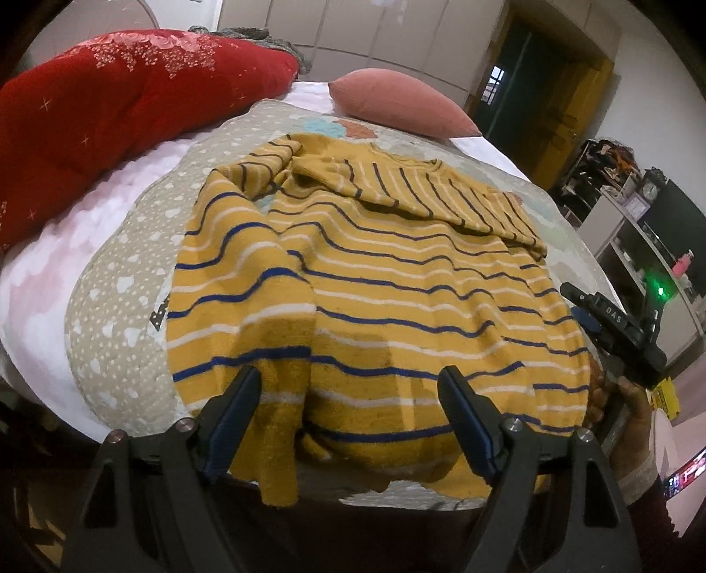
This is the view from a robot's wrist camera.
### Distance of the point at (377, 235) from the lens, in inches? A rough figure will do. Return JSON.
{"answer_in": 10}

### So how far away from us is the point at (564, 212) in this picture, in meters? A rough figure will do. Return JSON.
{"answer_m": 1.81}

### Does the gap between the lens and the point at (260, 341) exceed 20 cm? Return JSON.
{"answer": false}

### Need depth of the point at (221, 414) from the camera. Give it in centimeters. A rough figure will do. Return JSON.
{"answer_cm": 8}

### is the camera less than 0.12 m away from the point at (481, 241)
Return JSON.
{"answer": false}

